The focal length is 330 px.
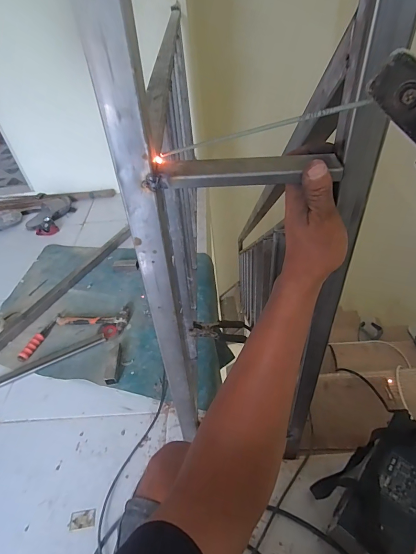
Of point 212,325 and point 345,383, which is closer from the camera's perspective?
point 212,325

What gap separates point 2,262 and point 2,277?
11.2 cm

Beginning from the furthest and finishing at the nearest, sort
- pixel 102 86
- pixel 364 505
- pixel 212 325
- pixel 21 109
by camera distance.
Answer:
pixel 21 109 > pixel 212 325 > pixel 364 505 > pixel 102 86

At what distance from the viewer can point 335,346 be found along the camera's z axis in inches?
51.39

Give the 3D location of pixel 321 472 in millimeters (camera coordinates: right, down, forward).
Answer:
(268, 464, 772)

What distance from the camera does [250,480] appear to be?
0.982 ft

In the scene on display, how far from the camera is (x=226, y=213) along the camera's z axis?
7.530ft

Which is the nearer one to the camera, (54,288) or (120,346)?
(120,346)

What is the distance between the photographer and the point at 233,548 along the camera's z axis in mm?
281

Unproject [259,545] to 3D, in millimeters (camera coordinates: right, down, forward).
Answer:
(108, 561, 680)

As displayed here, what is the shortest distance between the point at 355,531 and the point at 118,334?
2.767 ft

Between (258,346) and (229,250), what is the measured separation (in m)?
2.08

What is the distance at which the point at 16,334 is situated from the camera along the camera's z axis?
117.0cm

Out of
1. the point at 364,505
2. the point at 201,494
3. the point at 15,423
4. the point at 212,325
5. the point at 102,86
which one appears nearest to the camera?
the point at 102,86

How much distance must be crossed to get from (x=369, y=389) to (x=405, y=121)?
996 millimetres

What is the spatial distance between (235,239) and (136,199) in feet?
6.60

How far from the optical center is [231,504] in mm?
288

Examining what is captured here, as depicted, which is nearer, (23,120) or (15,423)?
(15,423)

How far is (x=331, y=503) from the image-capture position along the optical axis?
721 millimetres

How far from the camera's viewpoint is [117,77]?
241 millimetres

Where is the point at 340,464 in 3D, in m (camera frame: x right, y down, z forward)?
(0.318, 0.450, 0.781)

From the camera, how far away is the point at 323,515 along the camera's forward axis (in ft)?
2.34

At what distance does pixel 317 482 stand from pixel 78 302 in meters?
1.01
